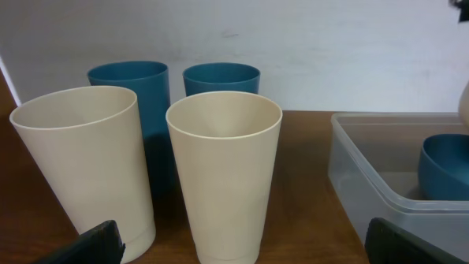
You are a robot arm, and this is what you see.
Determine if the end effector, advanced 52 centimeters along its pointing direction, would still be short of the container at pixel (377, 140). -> No.
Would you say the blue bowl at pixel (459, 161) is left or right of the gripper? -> Right.
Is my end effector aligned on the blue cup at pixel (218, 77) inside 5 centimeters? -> Yes.
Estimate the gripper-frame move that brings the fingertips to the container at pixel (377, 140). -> Right: 19.9 centimeters; down: 9.6 centimeters; forward: 27.9 centimeters.
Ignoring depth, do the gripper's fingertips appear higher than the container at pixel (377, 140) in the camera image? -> No.
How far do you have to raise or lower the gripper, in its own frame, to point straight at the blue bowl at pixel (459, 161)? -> Down: 11.9 centimeters.
